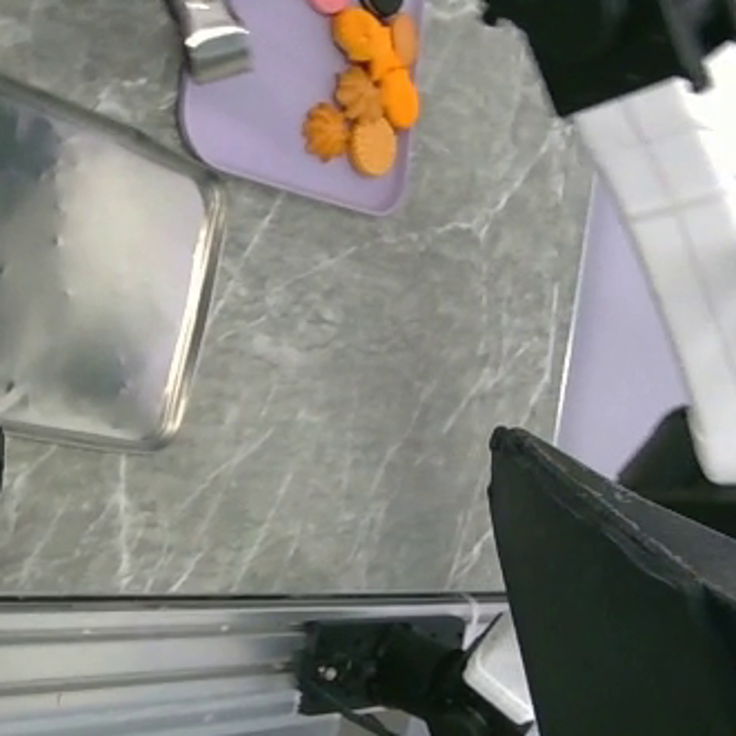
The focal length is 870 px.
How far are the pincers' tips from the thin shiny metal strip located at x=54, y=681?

429 mm.

